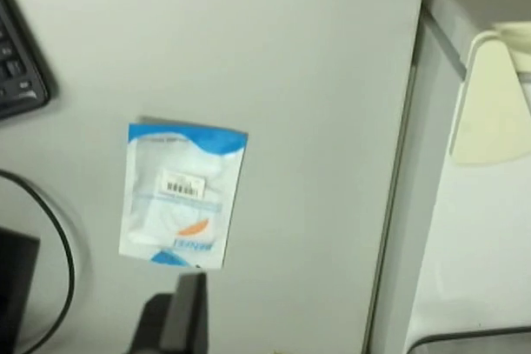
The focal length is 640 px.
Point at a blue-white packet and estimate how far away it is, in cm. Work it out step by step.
Position in the image: (183, 195)
Endpoints: (124, 187), (234, 202)
Span in pixels = sqrt((234 - 124)^2 + (202 - 187)^2) = 111 px
Actual span: about 13.6 cm
Depth = focal length * actual span / span in pixels = 640 * 13.6 / 111 = 78.4 cm
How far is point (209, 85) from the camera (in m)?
0.72
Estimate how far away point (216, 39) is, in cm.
69.2
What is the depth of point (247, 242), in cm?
81.8
